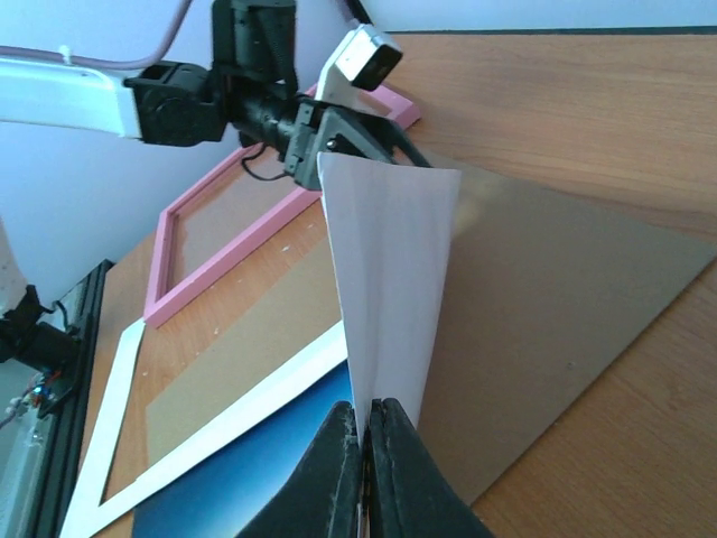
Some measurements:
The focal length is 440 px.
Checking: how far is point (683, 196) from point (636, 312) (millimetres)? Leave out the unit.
89
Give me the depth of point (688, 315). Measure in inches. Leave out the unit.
8.9
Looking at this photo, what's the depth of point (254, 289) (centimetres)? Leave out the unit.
49.4
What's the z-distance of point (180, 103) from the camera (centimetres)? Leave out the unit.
38.1
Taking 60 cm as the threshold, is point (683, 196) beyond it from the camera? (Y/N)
N
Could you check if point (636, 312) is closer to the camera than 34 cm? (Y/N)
Y
